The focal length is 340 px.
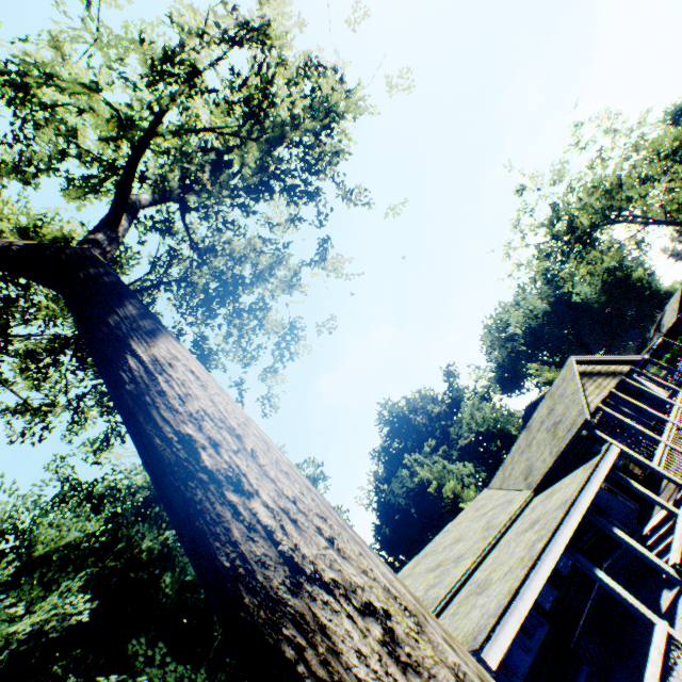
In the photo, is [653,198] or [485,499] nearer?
[485,499]

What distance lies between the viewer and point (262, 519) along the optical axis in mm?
1149

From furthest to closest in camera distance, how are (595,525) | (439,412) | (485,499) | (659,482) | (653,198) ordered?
(439,412) > (653,198) > (485,499) > (659,482) > (595,525)

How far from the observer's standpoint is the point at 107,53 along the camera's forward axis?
5453 mm

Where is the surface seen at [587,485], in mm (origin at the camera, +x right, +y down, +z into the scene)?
(7630, 4466, 10547)

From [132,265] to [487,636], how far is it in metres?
13.2

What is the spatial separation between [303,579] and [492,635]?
311 inches

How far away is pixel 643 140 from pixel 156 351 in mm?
75874

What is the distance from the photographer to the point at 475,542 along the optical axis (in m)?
13.3

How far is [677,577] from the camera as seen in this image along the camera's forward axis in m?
9.06

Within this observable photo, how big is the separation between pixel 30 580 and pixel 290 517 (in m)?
35.5

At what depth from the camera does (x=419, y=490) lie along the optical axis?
1775 inches

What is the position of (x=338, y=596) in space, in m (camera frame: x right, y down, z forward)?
(-0.01, 0.73, 0.97)

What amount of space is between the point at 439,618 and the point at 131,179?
12867mm

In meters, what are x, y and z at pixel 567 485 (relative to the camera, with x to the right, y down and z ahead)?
(7.86, 5.02, 11.84)

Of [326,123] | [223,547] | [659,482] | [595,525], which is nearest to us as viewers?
[223,547]

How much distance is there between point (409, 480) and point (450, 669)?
4986 cm

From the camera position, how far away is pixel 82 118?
830 centimetres

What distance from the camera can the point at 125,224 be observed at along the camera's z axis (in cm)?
511

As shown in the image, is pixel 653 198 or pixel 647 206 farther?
pixel 647 206

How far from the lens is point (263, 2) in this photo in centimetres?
617

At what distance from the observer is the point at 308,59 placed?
7.48 meters

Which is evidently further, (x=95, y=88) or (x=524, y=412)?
(x=524, y=412)
